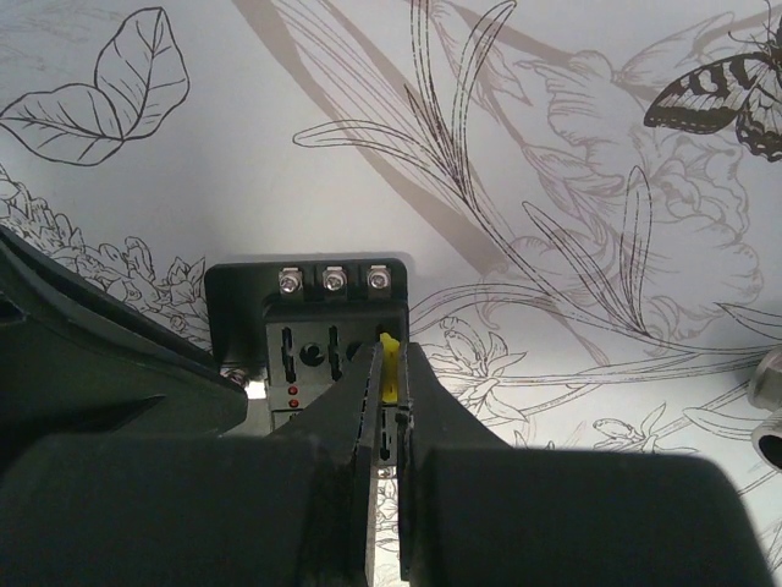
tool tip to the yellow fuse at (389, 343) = 0.8 cm.
